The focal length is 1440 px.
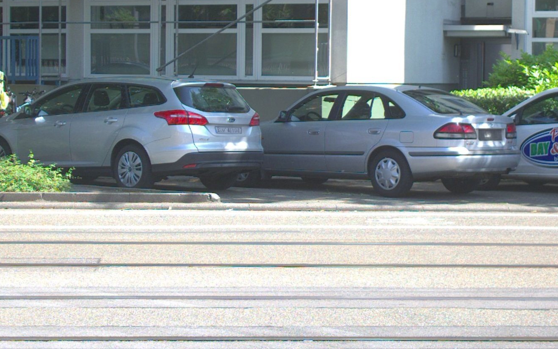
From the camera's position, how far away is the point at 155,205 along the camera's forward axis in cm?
1657

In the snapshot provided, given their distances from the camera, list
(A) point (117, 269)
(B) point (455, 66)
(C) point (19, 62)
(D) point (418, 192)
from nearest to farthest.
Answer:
(A) point (117, 269), (D) point (418, 192), (C) point (19, 62), (B) point (455, 66)

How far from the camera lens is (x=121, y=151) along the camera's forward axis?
18.3m

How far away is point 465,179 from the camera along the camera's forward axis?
1825 centimetres

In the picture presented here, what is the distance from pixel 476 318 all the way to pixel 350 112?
32.5 feet

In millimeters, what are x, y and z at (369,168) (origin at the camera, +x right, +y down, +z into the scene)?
(1169, -73, 18617)

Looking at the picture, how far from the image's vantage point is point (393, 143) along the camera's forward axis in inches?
720

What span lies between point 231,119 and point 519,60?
12.7 metres

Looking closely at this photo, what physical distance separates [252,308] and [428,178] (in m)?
8.89

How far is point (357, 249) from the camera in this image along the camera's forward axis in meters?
12.5

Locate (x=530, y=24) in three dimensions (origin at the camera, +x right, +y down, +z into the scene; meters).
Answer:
(5.56, -3.30, 32.04)

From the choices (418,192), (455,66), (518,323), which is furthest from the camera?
(455,66)

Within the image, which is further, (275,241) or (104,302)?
(275,241)

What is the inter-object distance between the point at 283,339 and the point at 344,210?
8.42m

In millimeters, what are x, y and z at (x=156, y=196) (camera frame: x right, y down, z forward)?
(-1421, 250, 16704)

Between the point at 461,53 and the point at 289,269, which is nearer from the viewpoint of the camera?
the point at 289,269

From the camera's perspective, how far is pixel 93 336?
828cm

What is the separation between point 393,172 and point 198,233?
5.21 meters

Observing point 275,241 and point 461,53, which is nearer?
point 275,241

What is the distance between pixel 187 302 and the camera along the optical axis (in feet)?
31.5

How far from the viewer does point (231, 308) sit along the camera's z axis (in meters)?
9.31

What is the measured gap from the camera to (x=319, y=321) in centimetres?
892

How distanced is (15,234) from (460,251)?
4173 millimetres
